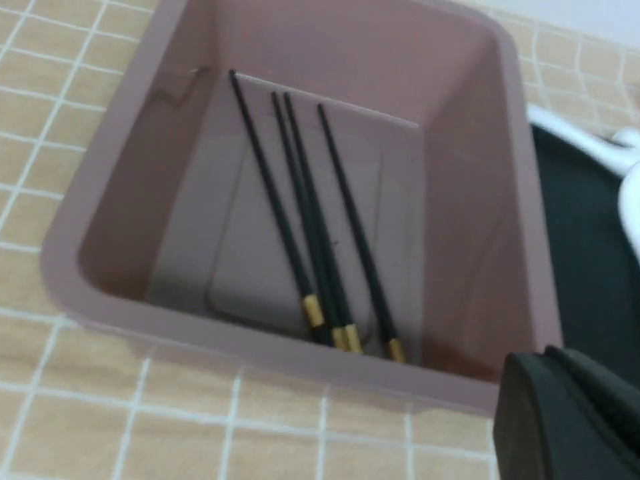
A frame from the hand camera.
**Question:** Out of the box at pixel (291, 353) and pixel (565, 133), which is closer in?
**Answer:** The box at pixel (291, 353).

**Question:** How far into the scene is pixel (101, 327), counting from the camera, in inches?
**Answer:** Around 9.0 inches.

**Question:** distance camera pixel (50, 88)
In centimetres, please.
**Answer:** Around 41.1 centimetres.

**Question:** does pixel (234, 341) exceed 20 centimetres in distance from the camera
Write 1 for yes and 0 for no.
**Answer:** 1

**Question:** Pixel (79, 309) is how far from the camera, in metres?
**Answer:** Around 0.229 metres.

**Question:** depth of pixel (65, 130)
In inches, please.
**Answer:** Around 15.5 inches.

